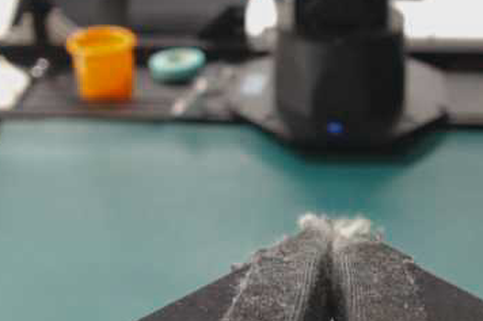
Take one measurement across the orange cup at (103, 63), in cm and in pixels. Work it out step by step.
Actual span ≈ 5.6 cm
Edge pixels: (73, 63), (133, 63)
Span in pixels = 133 - 73 = 60 px
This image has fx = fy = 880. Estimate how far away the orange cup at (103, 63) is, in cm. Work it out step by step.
Depth = focal length · actual span / span in pixels = 880 · 5.6 / 60 = 82.1 cm
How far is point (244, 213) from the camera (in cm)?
70.5
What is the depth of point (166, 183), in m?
0.739
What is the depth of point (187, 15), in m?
1.346
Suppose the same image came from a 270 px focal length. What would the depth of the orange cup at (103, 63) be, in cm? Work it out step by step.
Depth = focal length · actual span / span in pixels = 270 · 5.6 / 60 = 25.2 cm
